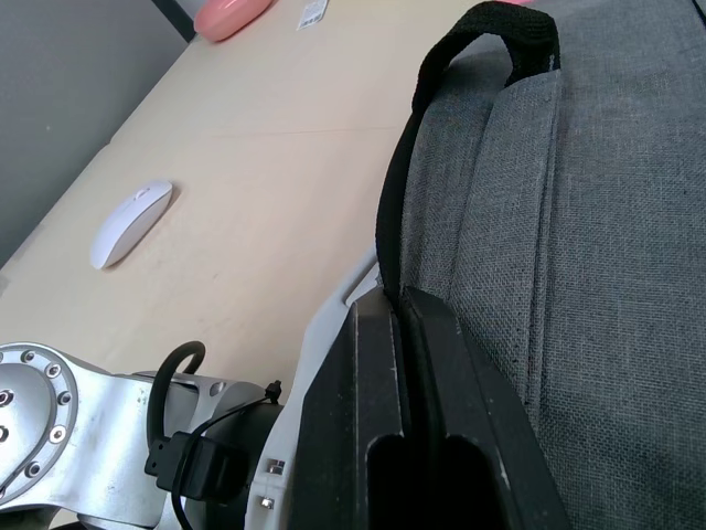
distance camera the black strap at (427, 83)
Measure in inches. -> 5.4 in
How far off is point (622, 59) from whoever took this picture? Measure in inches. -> 5.3 in
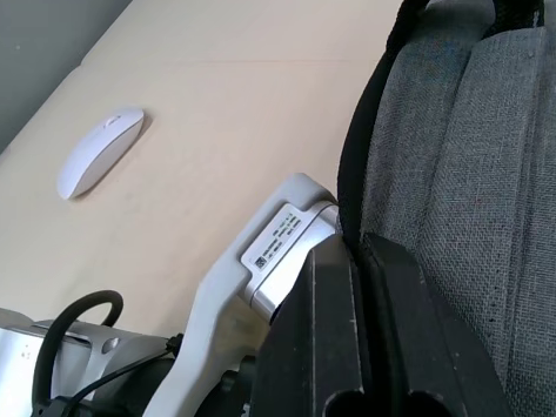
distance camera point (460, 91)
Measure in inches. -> 4.7 in
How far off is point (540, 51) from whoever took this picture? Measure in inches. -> 4.6 in
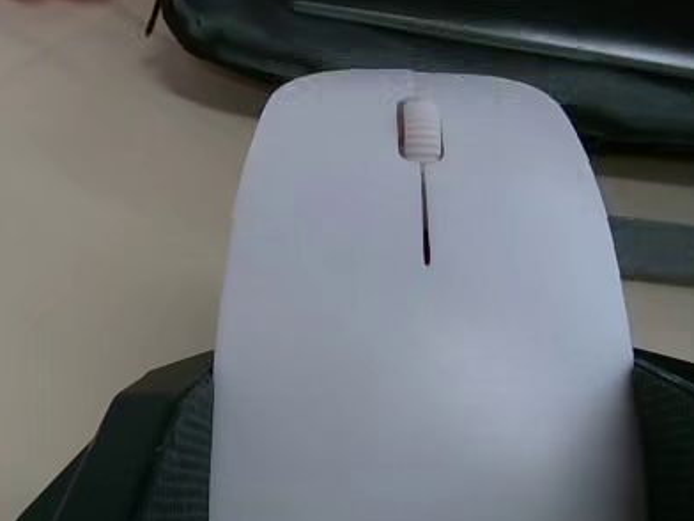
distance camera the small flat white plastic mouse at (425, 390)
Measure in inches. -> 3.3 in
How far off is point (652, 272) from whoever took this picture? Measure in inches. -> 8.6 in
